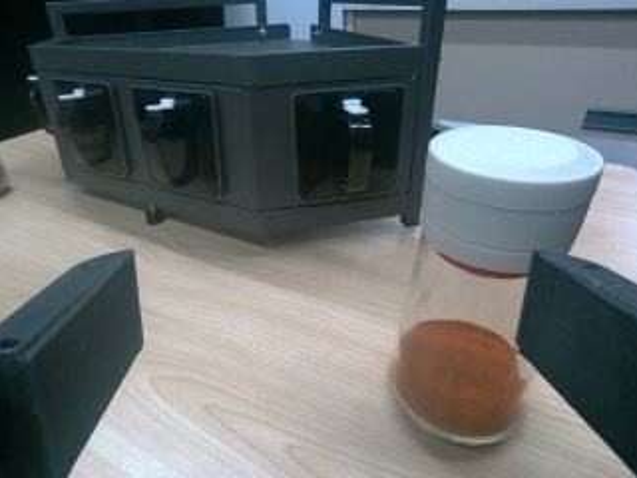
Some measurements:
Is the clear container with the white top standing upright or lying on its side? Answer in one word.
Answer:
Upright
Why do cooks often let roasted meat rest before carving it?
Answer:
Resting helps the meat hold on to its juices, so less runs out when it is cut.
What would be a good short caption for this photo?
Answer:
Jar of reddish-brown powder near a dark rack
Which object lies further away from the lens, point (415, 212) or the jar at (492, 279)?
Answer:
Point (415, 212).
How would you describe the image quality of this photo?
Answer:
The picture is slightly soft and grainy, but the main objects are still easy to make out.
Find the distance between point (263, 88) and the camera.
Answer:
Approx. 27.8 cm.
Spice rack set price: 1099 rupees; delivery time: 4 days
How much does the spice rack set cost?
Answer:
The spice rack set costs 1099 rupees.
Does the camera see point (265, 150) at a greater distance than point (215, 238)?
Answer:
Nope.
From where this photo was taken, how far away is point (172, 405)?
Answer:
Approx. 22.1 cm.
